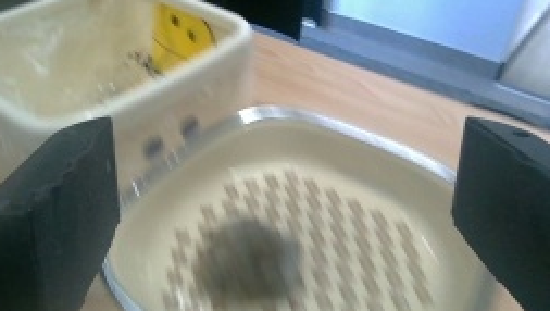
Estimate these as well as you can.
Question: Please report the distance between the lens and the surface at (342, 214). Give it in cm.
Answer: 23.7 cm

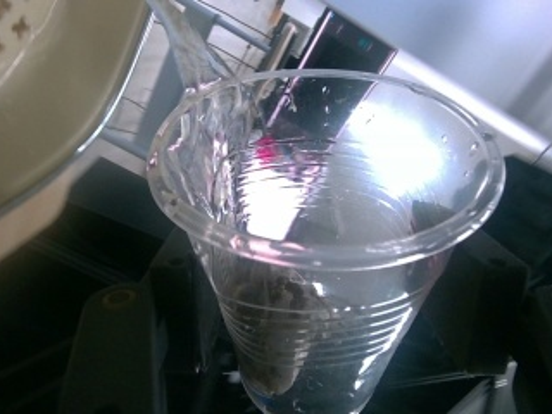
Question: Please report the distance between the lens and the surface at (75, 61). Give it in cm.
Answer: 13.1 cm

